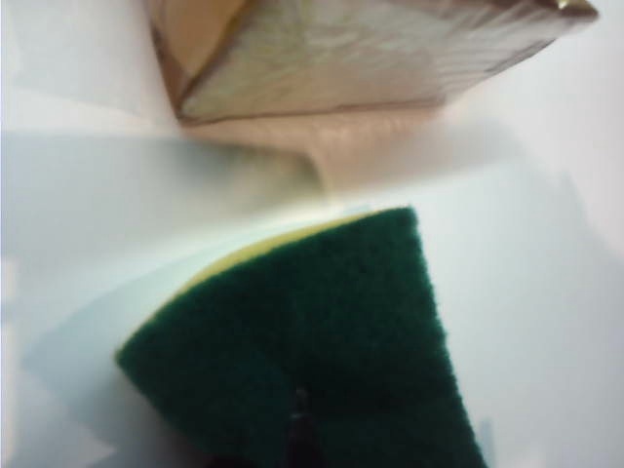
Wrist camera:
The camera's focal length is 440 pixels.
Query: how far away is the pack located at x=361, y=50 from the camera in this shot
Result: Roughly 0.097 m
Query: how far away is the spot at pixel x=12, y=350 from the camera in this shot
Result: Roughly 0.084 m
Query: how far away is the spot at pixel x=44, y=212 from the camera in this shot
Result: Roughly 0.090 m
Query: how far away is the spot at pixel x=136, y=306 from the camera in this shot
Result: Roughly 0.096 m
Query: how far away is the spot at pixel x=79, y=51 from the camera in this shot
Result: Roughly 0.097 m
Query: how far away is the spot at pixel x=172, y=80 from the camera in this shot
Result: Roughly 0.097 m
